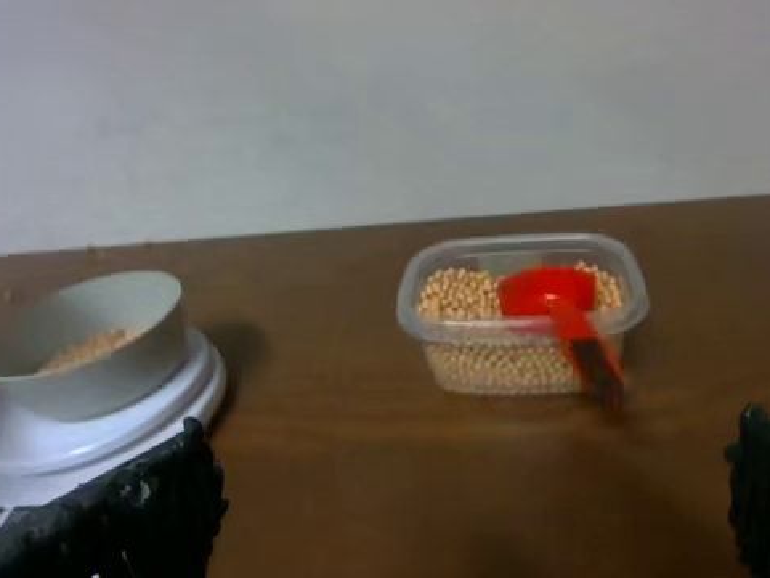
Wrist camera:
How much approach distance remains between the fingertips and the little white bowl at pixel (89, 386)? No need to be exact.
Looks like 0.17 m.
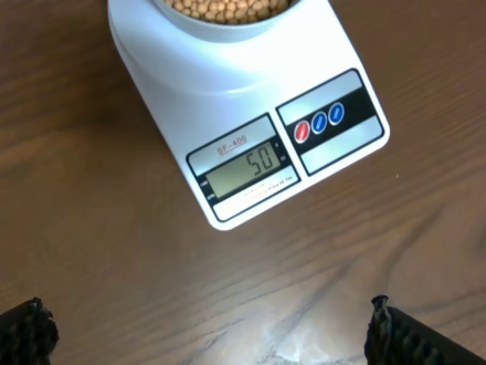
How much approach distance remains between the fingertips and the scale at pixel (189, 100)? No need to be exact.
Looks like 0.18 m.
